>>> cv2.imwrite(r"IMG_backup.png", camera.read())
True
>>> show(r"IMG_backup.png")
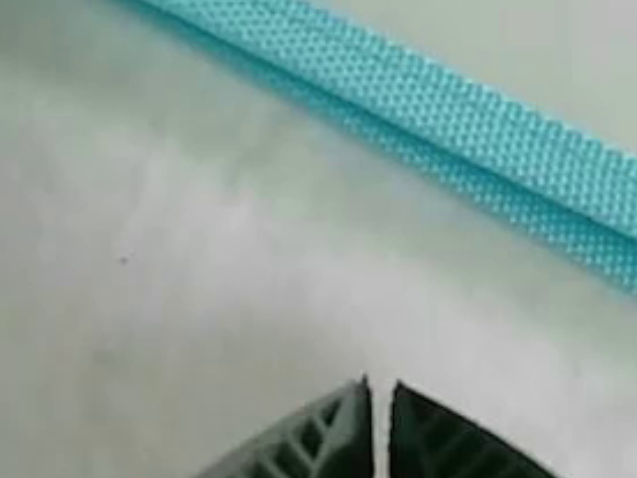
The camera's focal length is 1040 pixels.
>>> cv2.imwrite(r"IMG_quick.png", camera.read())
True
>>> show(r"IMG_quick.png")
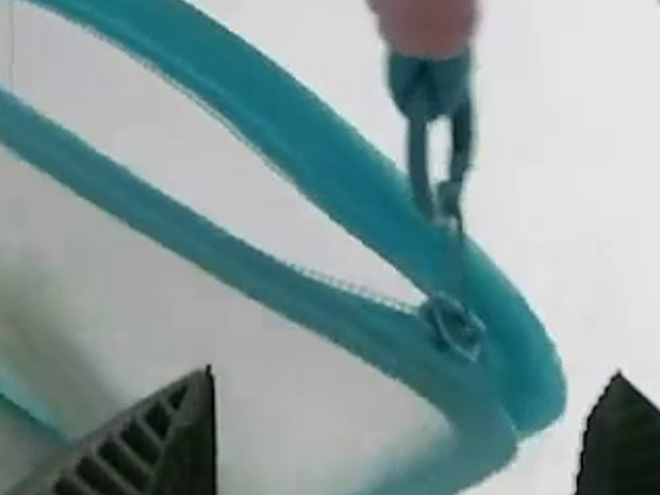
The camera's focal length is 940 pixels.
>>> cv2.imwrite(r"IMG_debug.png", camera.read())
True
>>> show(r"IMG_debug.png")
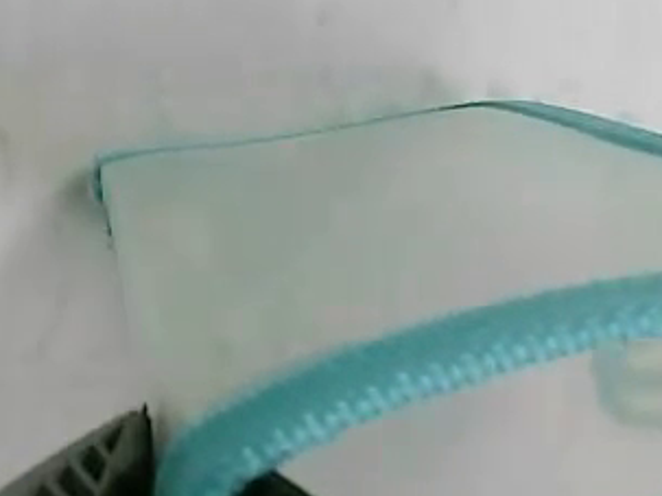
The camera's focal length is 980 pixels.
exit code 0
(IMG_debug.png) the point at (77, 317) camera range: 28.9 centimeters
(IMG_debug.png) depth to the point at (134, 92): 29.6 centimeters
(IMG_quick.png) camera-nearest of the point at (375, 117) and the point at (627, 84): the point at (375, 117)
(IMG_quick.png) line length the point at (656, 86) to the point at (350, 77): 18.2 centimeters
